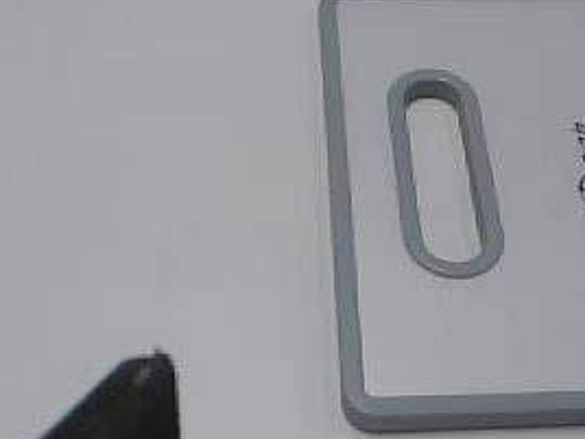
Of the point at (33, 90) and the point at (442, 276), the one in front from the camera's view is the point at (442, 276).
The point at (439, 136) and the board near (365, 210) are 55 millimetres apart.
The point at (544, 208) lies at a distance from the point at (33, 90) of about 227 millimetres.
The depth at the board near (365, 210) is 431 millimetres.
Along the camera's viewing axis, the point at (44, 269) is 420 millimetres out.
From the viewpoint of this photo, the point at (527, 263) is 414 millimetres away.
From the viewpoint of this photo, the point at (289, 418) is 380 millimetres away.
The depth of the point at (544, 208) is 430 millimetres.
